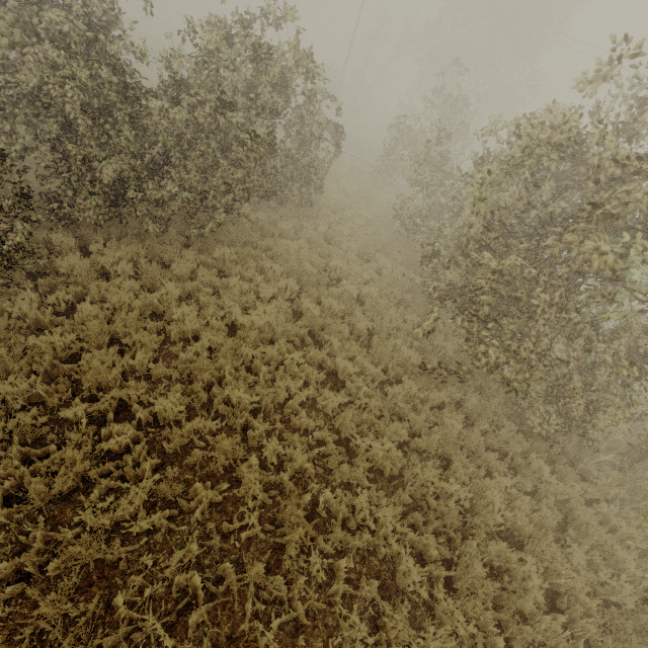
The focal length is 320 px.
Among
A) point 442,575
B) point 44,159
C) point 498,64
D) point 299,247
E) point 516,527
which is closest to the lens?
point 442,575

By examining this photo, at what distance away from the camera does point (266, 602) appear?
4070mm

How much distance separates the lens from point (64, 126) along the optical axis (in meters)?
7.03

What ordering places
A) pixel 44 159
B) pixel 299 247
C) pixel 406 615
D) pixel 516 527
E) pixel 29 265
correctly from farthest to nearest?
pixel 299 247 > pixel 44 159 > pixel 29 265 > pixel 516 527 > pixel 406 615

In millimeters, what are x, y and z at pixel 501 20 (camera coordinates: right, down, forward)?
(12246, -20898, 22328)

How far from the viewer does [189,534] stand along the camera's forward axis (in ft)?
14.3

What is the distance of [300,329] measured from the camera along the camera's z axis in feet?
24.6

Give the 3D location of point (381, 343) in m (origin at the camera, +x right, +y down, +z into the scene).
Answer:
(1.33, 0.46, 7.53)

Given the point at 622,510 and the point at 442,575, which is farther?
the point at 622,510

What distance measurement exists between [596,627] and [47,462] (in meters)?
7.86

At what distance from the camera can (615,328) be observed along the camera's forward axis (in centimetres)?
614

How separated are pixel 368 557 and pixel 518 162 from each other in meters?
6.75

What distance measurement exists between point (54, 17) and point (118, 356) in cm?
608

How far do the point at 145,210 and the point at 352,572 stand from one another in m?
8.32

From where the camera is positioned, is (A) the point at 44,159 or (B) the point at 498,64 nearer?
(A) the point at 44,159

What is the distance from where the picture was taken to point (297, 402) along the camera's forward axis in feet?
20.3

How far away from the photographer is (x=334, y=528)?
15.6 ft

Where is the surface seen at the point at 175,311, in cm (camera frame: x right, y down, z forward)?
(-302, -26, 659)

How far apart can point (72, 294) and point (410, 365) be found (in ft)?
24.0

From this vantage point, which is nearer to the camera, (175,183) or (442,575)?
(442,575)

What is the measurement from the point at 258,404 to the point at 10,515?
3.45m

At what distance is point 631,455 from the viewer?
7375mm

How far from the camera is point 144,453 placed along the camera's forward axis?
4586 millimetres
